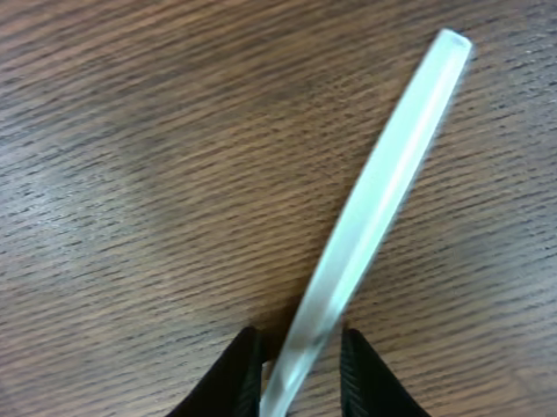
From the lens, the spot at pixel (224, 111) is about 0.084 m away.
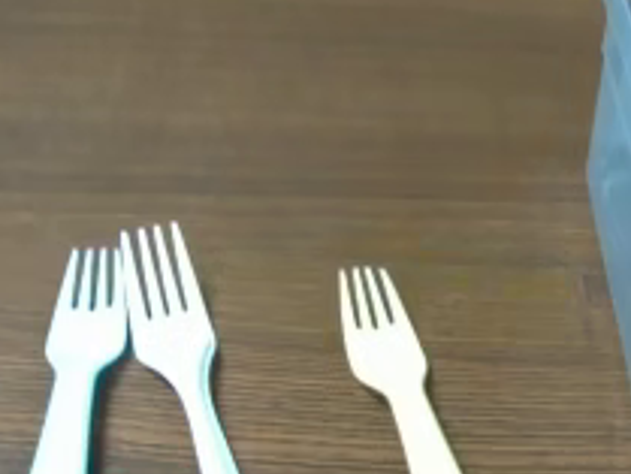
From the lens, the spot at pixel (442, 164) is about 0.442 m away.
